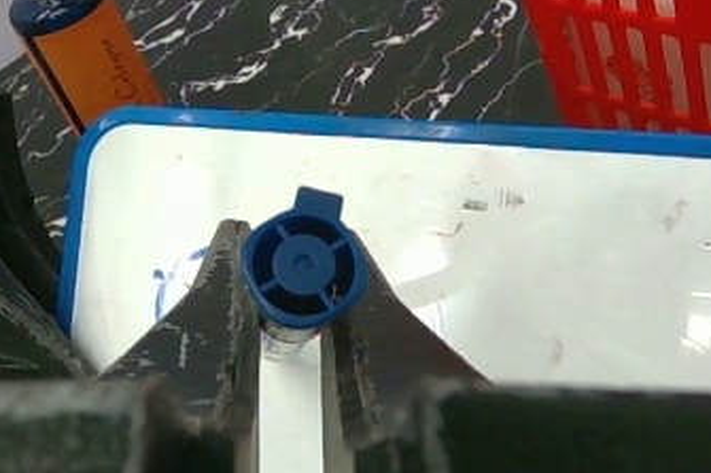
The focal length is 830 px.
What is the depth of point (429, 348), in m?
0.09
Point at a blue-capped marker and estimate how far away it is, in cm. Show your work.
Location: (304, 261)
Edge pixels: (249, 283), (362, 253)
Span in pixels = √((362 - 249)² + (283 - 253)²) = 117 px
Actual span ≈ 1.4 cm
Distance = focal length × actual span / span in pixels = 830 × 1.4 / 117 = 9.9 cm
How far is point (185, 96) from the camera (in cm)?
59.2
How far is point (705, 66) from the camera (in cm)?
31.4
